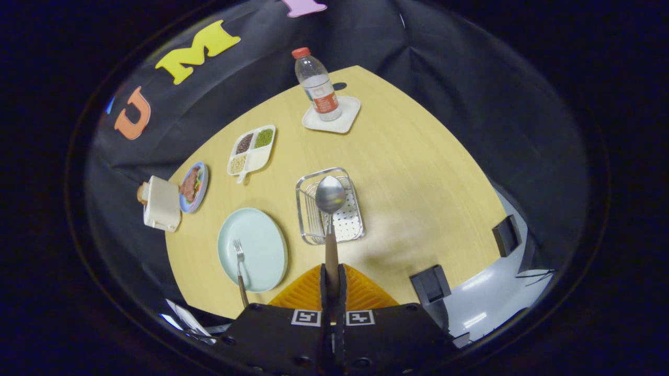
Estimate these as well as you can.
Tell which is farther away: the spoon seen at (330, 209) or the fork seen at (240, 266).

fork

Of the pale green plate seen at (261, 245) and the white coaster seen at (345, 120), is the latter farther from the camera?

Yes

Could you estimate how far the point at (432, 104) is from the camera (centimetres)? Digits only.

70.8

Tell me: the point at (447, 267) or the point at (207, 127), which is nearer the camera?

point at (447, 267)

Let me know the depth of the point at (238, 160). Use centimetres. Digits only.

39.9

